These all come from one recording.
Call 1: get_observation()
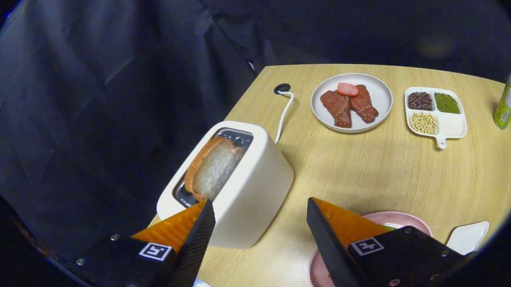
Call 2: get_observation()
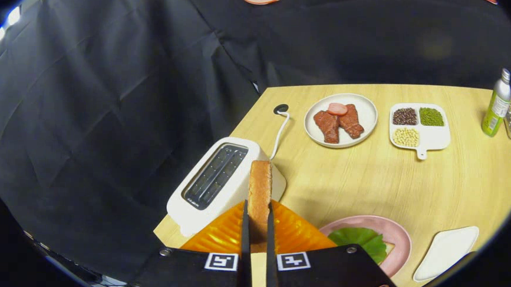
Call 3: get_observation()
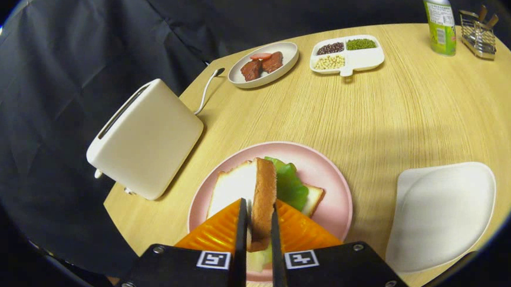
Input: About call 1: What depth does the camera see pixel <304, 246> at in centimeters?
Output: about 28.8cm
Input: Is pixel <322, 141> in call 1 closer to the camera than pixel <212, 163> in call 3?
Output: no
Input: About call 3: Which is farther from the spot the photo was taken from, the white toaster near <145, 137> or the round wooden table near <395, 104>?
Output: the white toaster
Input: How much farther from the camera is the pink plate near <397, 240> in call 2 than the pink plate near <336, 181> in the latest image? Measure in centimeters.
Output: 3.1cm
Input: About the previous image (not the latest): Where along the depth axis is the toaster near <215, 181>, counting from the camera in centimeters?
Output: about 31.3cm
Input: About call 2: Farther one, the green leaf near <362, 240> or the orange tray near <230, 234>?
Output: the green leaf
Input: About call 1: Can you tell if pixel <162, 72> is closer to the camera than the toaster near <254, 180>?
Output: no
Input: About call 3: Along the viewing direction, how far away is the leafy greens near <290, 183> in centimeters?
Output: about 19.7cm
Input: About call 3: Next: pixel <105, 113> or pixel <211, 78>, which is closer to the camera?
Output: pixel <211, 78>
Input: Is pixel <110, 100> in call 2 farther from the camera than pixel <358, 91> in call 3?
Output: yes
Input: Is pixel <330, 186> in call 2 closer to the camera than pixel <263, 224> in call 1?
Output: no
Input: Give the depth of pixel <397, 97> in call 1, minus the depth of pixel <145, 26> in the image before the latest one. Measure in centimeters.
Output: -22.0cm
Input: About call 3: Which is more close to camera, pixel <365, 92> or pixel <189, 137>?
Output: pixel <365, 92>
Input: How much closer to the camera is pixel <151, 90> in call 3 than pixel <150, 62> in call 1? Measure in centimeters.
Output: 35.6cm
